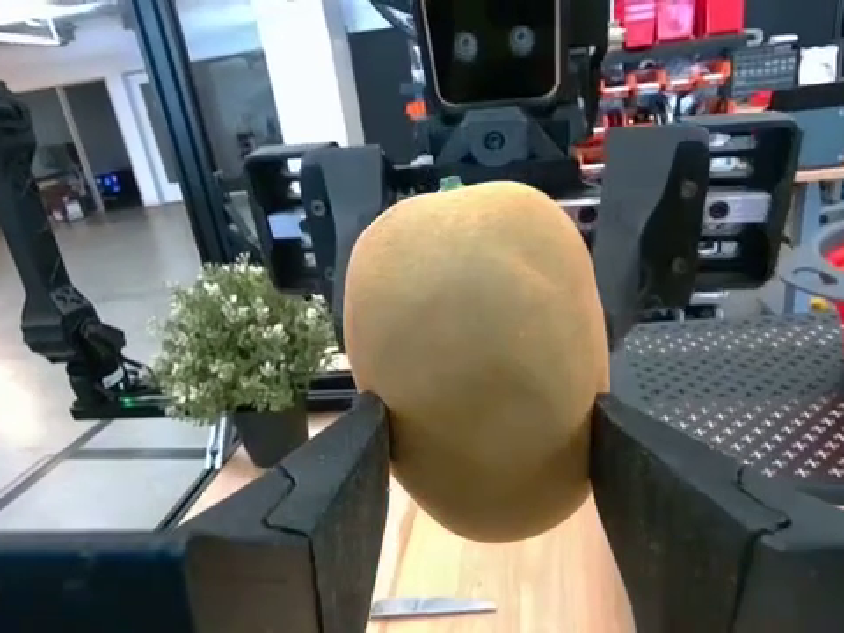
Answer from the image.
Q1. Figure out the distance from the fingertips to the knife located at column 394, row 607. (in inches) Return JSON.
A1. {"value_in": 14.3}

